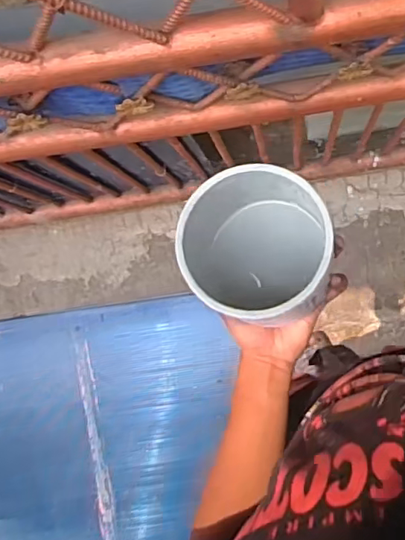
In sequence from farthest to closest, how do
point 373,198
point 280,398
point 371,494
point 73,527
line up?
point 73,527 → point 373,198 → point 280,398 → point 371,494

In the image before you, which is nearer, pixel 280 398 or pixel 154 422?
pixel 280 398

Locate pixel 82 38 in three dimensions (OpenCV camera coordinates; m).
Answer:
(-0.113, -0.223, 0.536)

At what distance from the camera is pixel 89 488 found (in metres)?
1.547

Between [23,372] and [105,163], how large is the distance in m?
0.758

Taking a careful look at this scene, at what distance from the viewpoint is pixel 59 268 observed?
141.1cm

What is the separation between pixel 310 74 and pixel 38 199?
2.169 feet

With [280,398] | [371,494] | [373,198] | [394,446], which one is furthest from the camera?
[373,198]

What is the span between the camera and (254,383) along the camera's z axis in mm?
571

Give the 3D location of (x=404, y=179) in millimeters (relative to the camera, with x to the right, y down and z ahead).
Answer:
(477, -215, 1248)

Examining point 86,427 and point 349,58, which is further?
point 86,427

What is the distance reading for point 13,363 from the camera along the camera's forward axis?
1529mm

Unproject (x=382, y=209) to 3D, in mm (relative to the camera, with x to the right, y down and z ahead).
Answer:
(432, -145, 1280)

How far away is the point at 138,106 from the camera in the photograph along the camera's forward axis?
637 millimetres

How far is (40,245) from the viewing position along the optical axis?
4.552 ft

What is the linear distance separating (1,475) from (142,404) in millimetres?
426

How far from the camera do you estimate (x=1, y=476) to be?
1613mm

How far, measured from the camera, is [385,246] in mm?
1303

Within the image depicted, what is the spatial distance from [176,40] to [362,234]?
2.953 feet

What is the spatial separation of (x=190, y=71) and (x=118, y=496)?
125.7 centimetres

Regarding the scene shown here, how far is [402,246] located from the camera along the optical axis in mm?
1305

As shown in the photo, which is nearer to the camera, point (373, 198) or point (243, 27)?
point (243, 27)

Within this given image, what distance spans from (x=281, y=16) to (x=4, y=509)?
5.035 ft
